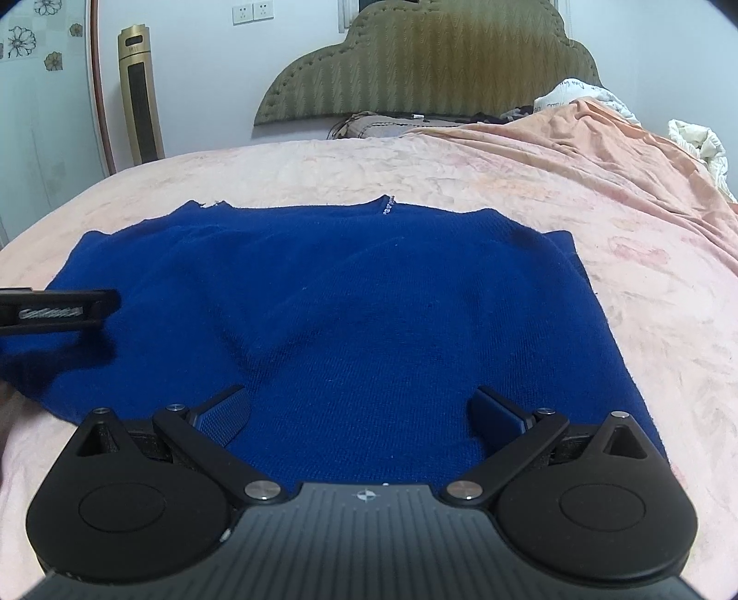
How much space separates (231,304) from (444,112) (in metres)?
1.521

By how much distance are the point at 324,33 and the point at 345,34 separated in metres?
0.092

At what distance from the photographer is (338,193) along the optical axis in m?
0.370

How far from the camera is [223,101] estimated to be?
117.0cm

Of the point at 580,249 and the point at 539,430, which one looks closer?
the point at 539,430

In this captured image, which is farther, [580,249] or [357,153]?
[357,153]

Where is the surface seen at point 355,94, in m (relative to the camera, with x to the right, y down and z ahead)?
(-0.039, -0.906, 1.240)

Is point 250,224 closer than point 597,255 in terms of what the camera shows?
No

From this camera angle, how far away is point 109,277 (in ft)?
0.742

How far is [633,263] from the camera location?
0.237m

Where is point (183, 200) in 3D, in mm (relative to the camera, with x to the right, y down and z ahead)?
(-237, -143, 386)

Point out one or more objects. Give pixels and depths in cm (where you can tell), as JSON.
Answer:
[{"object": "crumpled orange blanket", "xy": [600, 139], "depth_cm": 50.8}, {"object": "olive padded headboard", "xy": [429, 60], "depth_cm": 117.6}, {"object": "small blue knitted sweater", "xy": [369, 300]}, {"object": "pink bedspread", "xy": [646, 277], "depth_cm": 21.9}]

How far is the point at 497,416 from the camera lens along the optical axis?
107mm

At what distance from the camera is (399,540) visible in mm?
45

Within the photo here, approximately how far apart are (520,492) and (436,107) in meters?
1.604

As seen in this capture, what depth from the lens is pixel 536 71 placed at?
122.5 cm

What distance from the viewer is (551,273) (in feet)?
0.621

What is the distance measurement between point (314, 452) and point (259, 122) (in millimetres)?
1464
